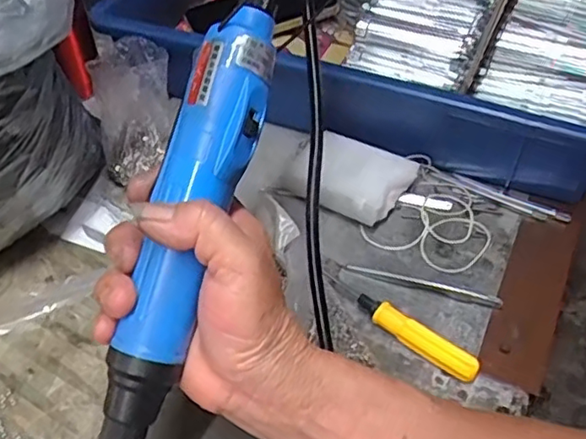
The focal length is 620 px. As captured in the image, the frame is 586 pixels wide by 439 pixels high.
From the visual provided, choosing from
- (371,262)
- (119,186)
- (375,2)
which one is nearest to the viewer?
(371,262)

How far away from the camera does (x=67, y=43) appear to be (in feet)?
1.685

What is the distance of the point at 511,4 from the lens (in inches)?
21.13

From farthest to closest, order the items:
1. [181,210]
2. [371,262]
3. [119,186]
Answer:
[119,186], [371,262], [181,210]

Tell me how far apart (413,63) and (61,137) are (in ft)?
0.928

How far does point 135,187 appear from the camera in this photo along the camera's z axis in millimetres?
291

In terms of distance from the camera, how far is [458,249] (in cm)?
42.9

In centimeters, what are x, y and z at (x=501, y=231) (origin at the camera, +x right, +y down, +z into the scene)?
(14.8, 0.9, 43.7)

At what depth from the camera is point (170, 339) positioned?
26.7 centimetres

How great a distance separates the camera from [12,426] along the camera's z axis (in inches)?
13.72

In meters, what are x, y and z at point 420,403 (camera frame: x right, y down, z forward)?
(0.057, 0.082, 0.274)

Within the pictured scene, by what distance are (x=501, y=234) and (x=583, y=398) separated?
0.711m

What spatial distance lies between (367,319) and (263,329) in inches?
5.94

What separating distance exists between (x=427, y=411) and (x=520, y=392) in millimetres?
112

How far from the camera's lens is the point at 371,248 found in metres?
0.432

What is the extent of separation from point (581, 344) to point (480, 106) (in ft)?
2.577

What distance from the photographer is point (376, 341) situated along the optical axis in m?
0.382

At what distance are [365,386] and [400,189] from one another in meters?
0.210

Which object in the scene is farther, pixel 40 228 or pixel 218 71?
pixel 40 228

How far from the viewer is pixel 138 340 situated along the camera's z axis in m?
0.262

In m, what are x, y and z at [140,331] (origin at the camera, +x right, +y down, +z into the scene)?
(-0.065, 0.048, 0.262)

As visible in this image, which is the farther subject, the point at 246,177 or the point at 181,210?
the point at 246,177

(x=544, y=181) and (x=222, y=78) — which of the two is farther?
(x=544, y=181)
